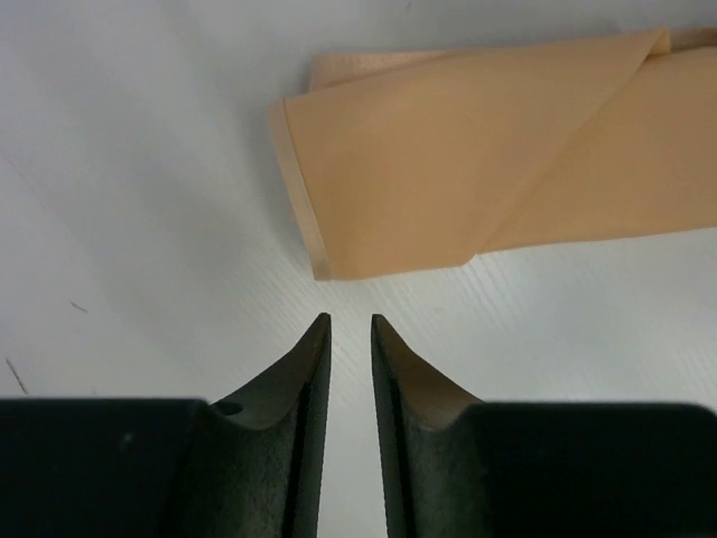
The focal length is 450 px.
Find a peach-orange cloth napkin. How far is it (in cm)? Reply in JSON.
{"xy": [424, 159], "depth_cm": 19.8}
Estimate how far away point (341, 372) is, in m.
0.26
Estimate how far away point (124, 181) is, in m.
0.23
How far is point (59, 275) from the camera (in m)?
0.24
